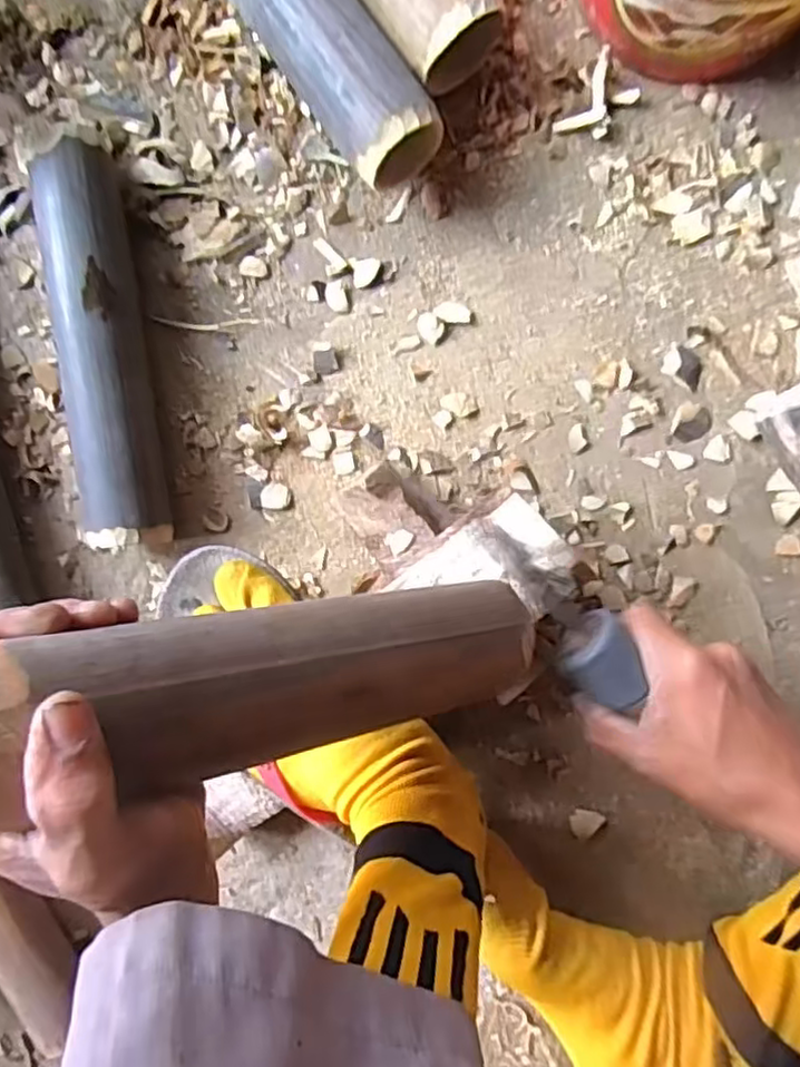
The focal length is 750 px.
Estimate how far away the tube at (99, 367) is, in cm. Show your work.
Opposite edges: (71, 136), (128, 544)
True size ≈ 27.3 cm
Size in the image = √((128 - 71)² + (544 - 136)²) = 412 px
Distance from the camera = focal length · true size / size in the image = 750 · 27.3 / 412 = 49.7 cm
